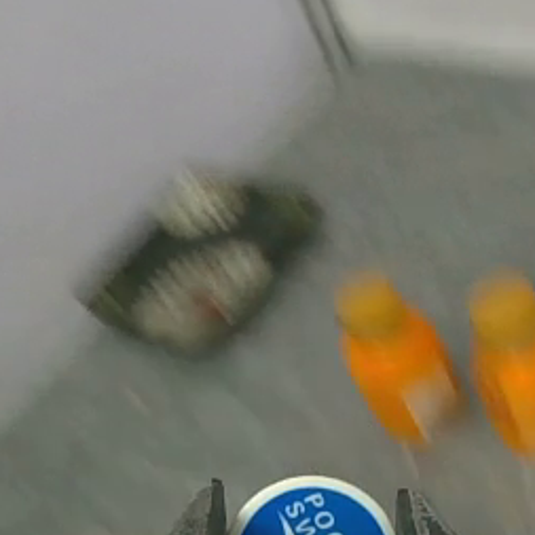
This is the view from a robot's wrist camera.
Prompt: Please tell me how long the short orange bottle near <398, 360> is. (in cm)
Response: 11.6 cm.

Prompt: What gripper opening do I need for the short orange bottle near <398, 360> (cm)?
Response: 6.1 cm.

